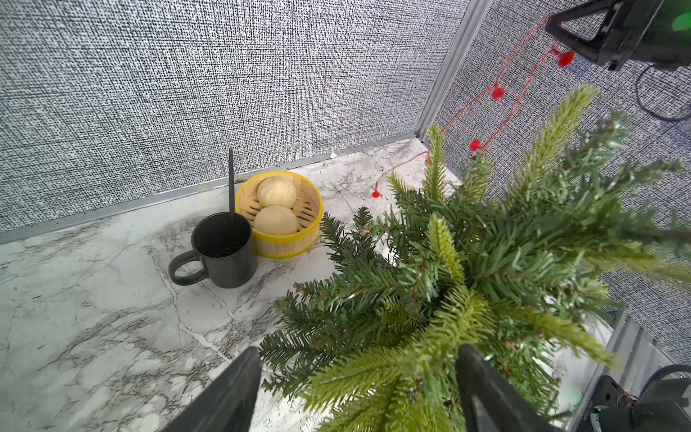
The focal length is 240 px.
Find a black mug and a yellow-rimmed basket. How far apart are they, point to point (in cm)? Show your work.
Black mug: pixel (221, 236), depth ≈ 38.9 cm
Yellow-rimmed basket: pixel (272, 246), depth ≈ 42.6 cm
Gap across the image ≈ 7.2 cm
Depth gap = 42.6 - 38.9 = 3.7 cm
Distance = √(gap across the image² + depth gap²) = √(7.2² + 3.7²) = 8.1 cm
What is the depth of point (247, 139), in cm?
53.4
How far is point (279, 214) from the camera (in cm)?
43.9
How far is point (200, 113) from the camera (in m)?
0.448
